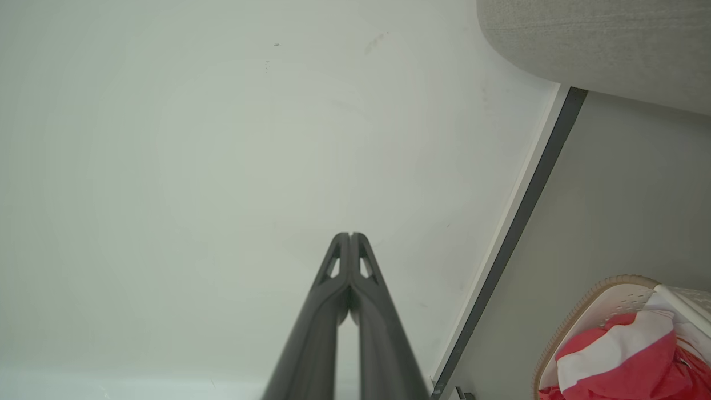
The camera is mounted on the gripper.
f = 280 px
Input: Checking: how far is point column 603, row 66 from point column 440, row 123? Measure in centimetres. Digits only.
Output: 34.3
Input: quick check: point column 603, row 66 or point column 336, row 20 closer to cam?
Output: point column 603, row 66
Input: Let me know the depth of point column 598, row 299. Measure in centimetres. Digits only.
Output: 34.7
Input: I'm wondering how far point column 451, row 54 is from point column 598, row 299. Measure in centimetres. Digits only.
Output: 44.4
Input: Estimate how far from the lens point column 635, row 255 is. Measure in centimetres. Digits only.
Output: 42.7
Input: depth of point column 68, row 163
Measure in centimetres. Digits only.
Output: 53.1
